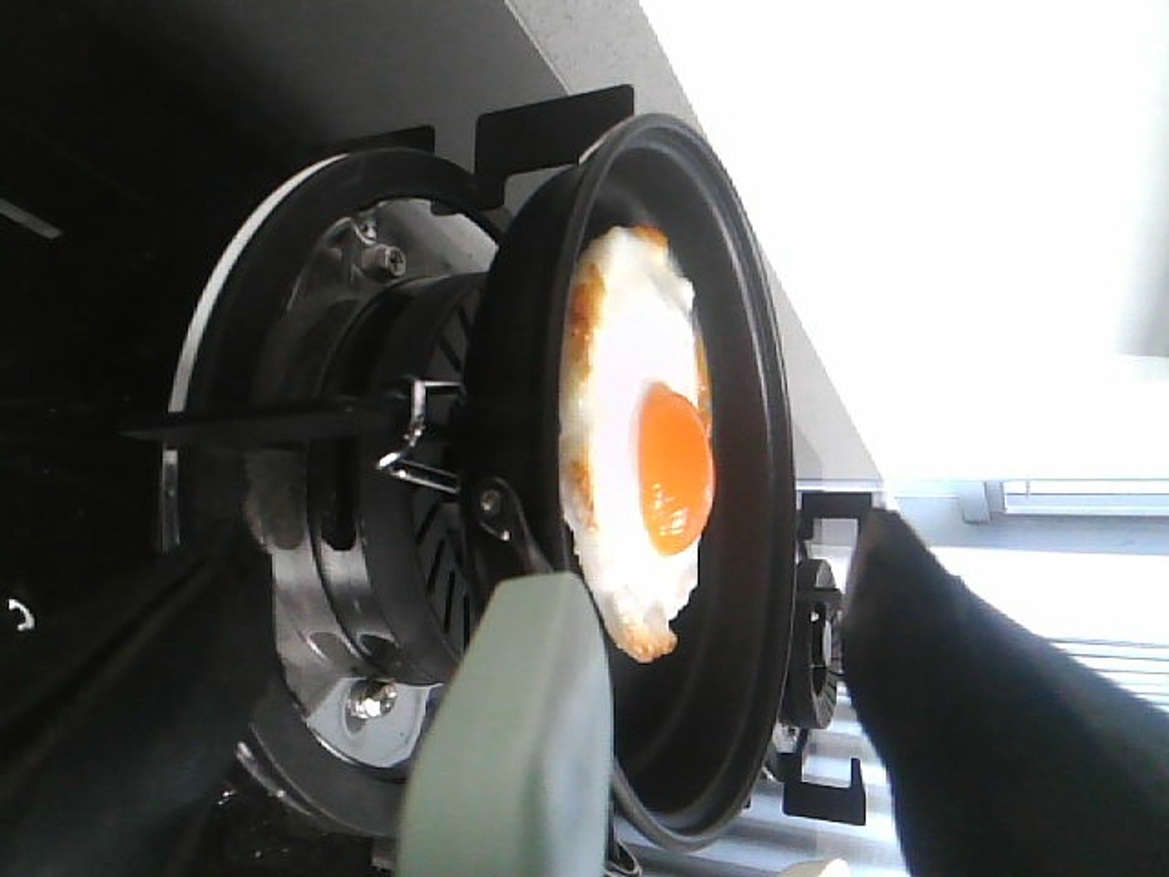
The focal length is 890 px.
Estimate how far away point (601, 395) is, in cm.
20.9
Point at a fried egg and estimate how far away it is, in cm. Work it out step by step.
Location: (640, 459)
Edge pixels: (636, 229), (636, 658)
Span in pixels = 658 - 229 = 429 px
True span ≈ 10.8 cm
Depth = focal length × true span / span in pixels = 890 × 10.8 / 429 = 22.4 cm
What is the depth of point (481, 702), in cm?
8.3
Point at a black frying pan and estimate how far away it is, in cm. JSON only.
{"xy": [740, 605], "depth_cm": 27.8}
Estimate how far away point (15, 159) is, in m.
0.158
